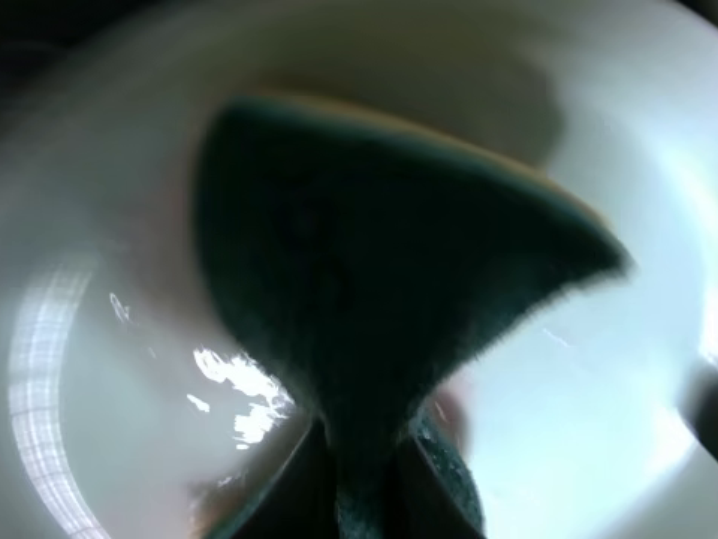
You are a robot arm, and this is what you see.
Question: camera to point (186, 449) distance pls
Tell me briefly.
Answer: About 112 mm from the camera.

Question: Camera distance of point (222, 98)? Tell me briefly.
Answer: Close to 85 mm.

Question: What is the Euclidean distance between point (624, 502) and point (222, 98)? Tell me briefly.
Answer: Around 152 mm.

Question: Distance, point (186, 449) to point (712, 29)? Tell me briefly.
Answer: Straight line: 139 mm.

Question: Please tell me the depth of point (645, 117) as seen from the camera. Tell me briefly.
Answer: Approximately 96 mm.

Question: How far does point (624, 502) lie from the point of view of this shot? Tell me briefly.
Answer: 141 mm, roughly.

